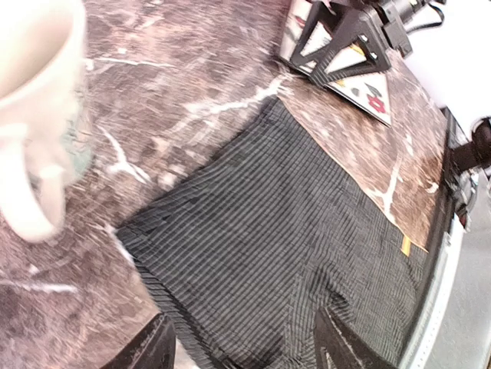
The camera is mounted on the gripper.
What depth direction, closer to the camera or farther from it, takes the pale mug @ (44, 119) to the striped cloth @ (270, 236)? farther
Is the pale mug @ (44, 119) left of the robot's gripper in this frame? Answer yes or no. yes
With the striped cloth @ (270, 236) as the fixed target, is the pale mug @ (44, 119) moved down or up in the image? down
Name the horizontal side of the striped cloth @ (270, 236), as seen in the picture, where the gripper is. left
